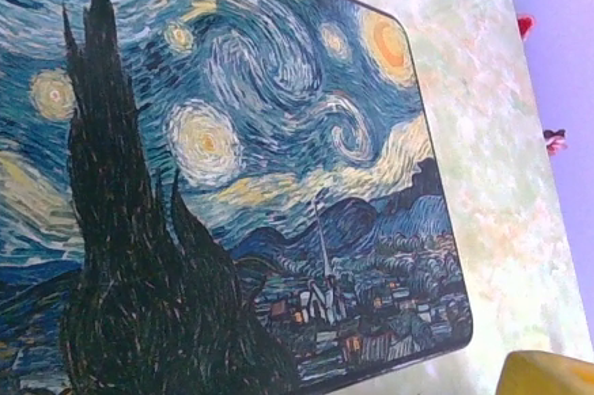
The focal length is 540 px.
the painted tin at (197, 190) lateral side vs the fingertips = left
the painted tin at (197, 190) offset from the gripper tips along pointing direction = 83 millimeters
